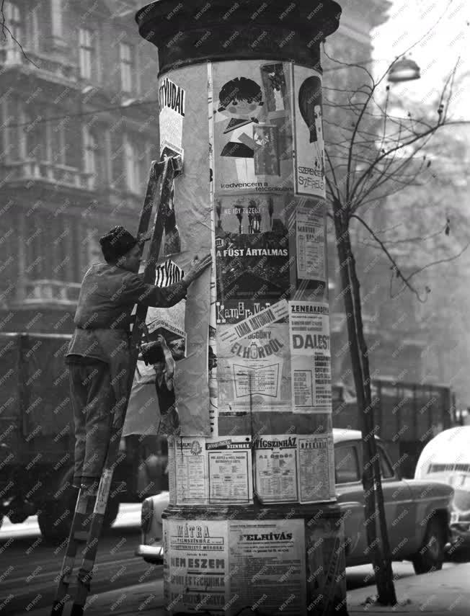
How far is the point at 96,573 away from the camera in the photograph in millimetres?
13914

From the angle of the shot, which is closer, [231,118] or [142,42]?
[231,118]

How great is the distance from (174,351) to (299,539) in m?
1.38

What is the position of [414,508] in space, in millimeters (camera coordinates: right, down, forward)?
(2025, 2256, 14055)

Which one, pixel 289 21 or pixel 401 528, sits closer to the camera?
pixel 289 21

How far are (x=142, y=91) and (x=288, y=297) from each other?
3734 cm

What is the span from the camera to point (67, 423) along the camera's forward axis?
18703mm

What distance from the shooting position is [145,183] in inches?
1750

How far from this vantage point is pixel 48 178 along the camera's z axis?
40250 millimetres

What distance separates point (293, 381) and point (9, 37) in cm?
3542

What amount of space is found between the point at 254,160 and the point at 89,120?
1406 inches

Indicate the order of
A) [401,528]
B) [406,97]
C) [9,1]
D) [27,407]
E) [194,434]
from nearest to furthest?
[194,434] → [401,528] → [27,407] → [406,97] → [9,1]

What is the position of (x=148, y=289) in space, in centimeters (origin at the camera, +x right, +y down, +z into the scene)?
(-51, -11, 729)

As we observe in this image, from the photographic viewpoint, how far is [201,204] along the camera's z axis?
7680 mm

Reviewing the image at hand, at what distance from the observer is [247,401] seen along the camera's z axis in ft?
24.4

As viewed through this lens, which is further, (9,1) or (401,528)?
(9,1)

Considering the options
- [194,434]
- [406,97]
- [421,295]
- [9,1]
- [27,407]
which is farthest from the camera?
[421,295]

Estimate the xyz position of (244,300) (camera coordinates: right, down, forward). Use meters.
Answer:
(0.06, -0.05, 7.54)

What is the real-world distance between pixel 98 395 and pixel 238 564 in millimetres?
1266

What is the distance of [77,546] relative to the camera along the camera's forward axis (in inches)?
274

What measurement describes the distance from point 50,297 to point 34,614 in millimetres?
29557

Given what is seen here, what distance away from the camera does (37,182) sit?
3962cm

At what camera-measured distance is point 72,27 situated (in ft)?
135
